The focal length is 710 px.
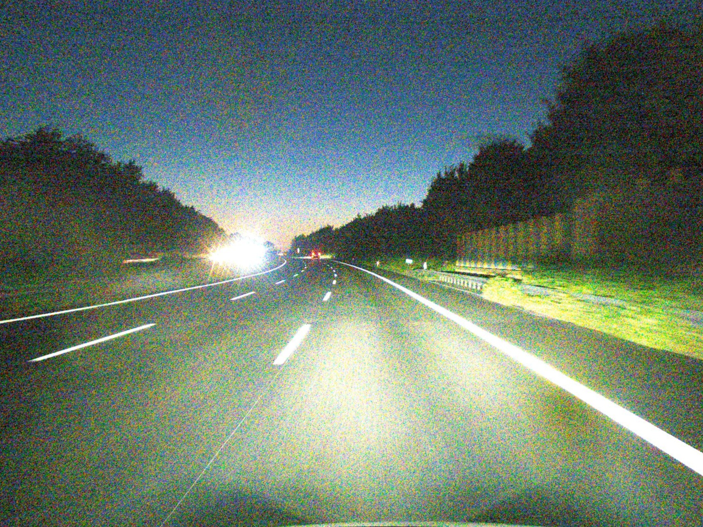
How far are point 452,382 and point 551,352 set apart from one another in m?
3.53

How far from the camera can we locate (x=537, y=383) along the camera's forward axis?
900cm

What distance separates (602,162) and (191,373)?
2049cm

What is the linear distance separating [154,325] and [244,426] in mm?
10977

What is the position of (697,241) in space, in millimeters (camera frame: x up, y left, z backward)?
(448, -7577, -15167)

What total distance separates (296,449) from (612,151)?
2284cm

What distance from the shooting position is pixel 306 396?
26.7 feet

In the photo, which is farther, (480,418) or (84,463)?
(480,418)

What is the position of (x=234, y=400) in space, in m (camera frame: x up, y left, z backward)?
(-1.46, 1.30, -8.01)

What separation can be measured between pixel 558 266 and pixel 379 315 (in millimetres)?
8087

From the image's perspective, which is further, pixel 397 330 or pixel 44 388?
pixel 397 330

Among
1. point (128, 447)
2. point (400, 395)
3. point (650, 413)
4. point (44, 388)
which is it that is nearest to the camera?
point (128, 447)

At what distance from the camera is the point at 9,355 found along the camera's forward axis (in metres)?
11.8

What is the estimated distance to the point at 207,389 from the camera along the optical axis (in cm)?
854

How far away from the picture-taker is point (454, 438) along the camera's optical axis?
6140 mm

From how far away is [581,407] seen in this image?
749 centimetres

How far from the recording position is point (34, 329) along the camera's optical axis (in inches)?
648

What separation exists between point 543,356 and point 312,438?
20.8 feet

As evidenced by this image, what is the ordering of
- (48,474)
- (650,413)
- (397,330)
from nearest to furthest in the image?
(48,474) < (650,413) < (397,330)

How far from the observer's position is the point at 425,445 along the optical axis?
5.97 m

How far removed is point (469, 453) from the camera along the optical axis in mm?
5673

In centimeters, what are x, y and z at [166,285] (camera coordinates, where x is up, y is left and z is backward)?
(-114, 1018, -3961)

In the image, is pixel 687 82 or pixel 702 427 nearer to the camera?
pixel 702 427
